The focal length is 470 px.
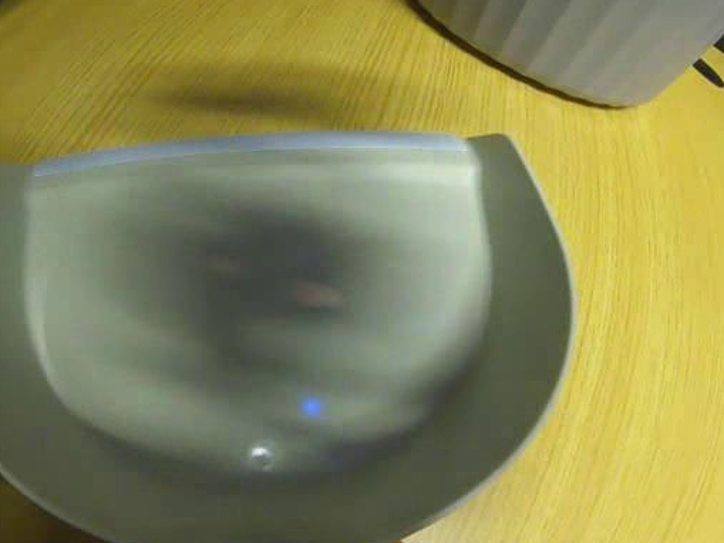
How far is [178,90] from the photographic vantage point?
183 millimetres

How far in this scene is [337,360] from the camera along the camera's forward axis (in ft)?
0.465

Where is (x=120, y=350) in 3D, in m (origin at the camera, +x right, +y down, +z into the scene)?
(-0.079, 0.029, 0.133)

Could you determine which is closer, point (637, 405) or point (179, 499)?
point (179, 499)

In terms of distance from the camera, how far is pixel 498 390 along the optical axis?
0.131 m

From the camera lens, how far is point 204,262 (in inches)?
5.74

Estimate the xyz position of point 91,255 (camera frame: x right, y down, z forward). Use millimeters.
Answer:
(-95, -8, 141)

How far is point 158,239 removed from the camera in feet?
0.478

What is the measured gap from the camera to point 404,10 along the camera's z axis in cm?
22.8

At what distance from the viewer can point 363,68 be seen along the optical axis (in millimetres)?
201

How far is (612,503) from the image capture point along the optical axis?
13.7cm

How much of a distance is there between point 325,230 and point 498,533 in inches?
5.28

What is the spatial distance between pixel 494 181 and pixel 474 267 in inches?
1.54

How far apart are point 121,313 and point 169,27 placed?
0.604ft

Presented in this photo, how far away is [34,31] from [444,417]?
0.326 metres

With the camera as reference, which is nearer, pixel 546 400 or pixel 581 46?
pixel 546 400

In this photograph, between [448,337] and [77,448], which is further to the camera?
[448,337]

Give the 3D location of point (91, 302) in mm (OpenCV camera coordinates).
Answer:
(-92, 11, 137)

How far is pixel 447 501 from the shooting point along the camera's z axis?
0.333ft

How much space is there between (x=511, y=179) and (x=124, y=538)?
0.583 feet

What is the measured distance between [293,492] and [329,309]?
0.067m
